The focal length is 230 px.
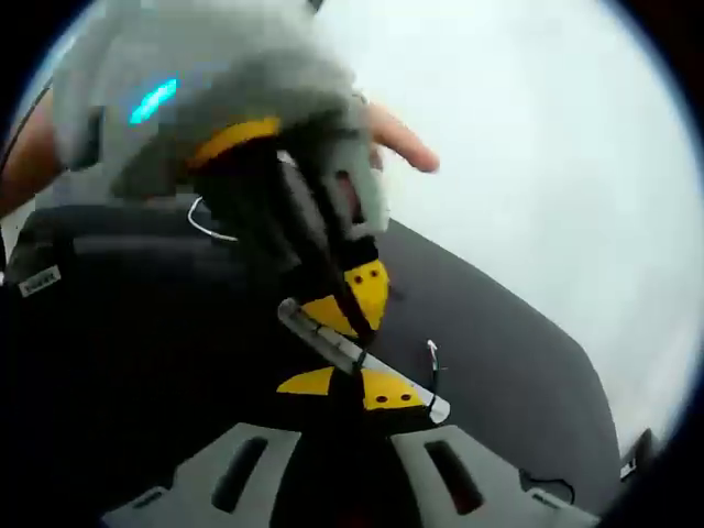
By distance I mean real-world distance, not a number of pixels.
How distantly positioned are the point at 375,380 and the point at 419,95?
0.592 m

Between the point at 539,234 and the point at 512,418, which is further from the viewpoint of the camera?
the point at 539,234

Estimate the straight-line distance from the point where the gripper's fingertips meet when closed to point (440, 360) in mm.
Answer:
74

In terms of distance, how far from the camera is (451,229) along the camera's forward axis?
47.5cm

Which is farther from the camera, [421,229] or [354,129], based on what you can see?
[421,229]

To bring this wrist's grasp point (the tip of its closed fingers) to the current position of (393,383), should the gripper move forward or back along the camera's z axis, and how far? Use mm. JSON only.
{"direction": "back", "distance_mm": 40}

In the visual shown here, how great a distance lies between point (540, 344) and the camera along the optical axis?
25.4 cm

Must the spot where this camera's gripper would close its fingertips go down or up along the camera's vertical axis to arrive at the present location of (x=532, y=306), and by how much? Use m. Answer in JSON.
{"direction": "down", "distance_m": 0.038}

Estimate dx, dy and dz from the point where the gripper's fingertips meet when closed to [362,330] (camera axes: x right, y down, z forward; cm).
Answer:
(-0.3, -0.9, 2.9)

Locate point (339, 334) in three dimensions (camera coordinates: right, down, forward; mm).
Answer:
(-7, 44, 140)

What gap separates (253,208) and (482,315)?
0.291 metres

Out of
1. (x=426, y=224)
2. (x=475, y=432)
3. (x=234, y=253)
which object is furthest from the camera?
(x=426, y=224)

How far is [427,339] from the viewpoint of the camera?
18.4 cm

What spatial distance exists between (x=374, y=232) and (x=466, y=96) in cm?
51.5

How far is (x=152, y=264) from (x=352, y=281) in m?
0.152

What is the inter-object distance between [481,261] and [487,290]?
0.113 meters

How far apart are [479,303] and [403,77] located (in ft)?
1.817

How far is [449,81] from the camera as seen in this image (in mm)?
383

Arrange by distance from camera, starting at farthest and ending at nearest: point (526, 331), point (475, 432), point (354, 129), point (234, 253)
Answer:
point (526, 331) > point (234, 253) > point (475, 432) > point (354, 129)

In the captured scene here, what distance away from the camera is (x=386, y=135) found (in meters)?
0.095

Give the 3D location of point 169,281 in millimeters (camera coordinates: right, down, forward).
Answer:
(-127, 12, 127)

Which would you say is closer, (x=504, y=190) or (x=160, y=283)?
(x=160, y=283)

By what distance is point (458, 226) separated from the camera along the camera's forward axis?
46.5 centimetres

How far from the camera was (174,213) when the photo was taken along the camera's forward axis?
7.85 inches

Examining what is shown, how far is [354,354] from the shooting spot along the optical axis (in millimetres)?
131

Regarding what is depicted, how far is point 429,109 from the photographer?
0.433 m

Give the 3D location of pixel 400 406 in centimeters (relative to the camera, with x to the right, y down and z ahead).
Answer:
(1.8, 5.1, 7.1)
